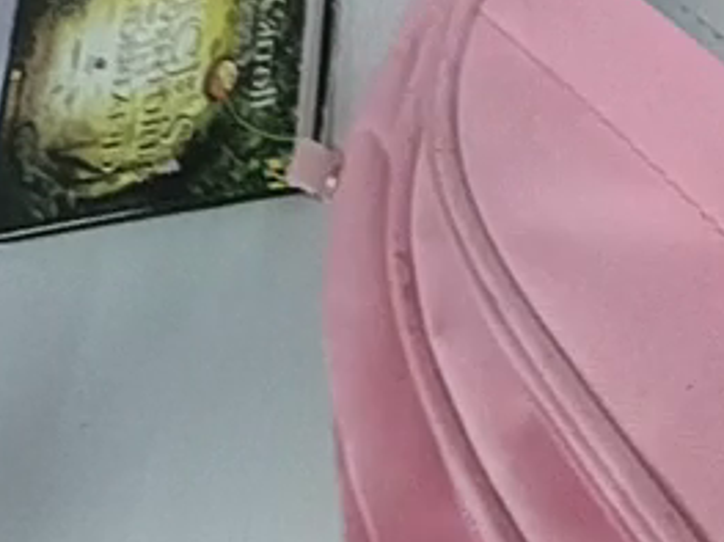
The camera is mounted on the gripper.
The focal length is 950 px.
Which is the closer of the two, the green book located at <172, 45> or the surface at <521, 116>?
The surface at <521, 116>
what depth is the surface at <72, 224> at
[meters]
0.408m
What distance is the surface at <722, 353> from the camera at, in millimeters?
127mm
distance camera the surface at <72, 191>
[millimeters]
397mm
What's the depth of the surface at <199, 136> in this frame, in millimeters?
345mm
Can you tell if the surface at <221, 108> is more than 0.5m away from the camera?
No
